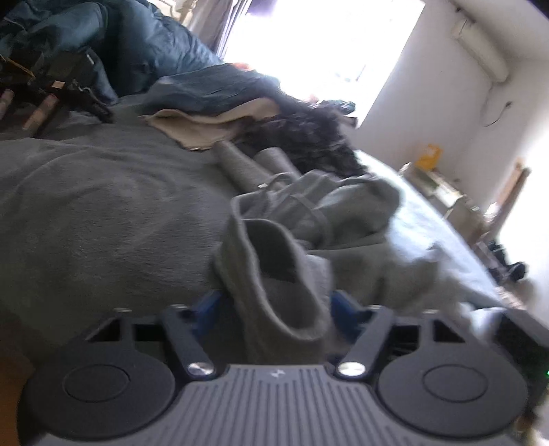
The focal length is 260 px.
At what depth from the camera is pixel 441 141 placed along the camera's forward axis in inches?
82.56

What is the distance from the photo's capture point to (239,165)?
369mm

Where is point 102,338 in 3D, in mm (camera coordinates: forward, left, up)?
(67, 62, -38)

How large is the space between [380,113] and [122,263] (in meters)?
2.474

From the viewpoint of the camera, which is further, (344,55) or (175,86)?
(344,55)

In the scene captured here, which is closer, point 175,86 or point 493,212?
point 175,86

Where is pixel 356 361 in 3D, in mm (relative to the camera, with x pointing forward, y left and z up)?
(62, -22, -36)

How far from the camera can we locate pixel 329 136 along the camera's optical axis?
2.036 feet

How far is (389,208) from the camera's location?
0.898 feet

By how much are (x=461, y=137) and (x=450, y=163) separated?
328 mm

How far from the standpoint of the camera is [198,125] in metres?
0.508

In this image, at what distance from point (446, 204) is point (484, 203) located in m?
0.490

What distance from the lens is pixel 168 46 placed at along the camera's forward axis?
57.8 cm

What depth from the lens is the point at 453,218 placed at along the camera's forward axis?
1.747 meters

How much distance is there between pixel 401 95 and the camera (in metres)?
1.959

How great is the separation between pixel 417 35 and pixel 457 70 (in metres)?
0.557

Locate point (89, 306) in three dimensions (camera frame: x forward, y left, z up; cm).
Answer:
(14.1, 13.7, -5.5)

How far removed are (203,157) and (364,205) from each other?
0.289 metres

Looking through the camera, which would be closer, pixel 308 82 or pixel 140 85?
pixel 140 85

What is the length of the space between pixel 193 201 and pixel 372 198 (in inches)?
8.22

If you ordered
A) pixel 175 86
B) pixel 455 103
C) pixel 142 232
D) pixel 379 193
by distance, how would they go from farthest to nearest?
pixel 455 103
pixel 175 86
pixel 379 193
pixel 142 232

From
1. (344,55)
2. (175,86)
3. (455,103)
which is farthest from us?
(344,55)

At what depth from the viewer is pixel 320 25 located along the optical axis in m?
2.029
